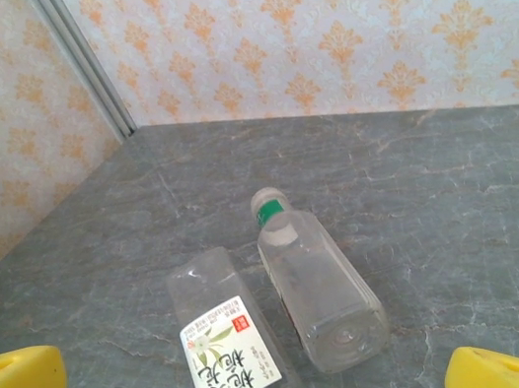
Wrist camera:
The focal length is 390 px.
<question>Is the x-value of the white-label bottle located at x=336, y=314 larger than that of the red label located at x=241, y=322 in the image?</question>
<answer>yes</answer>
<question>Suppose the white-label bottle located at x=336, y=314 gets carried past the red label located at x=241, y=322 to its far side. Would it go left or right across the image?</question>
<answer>left</answer>
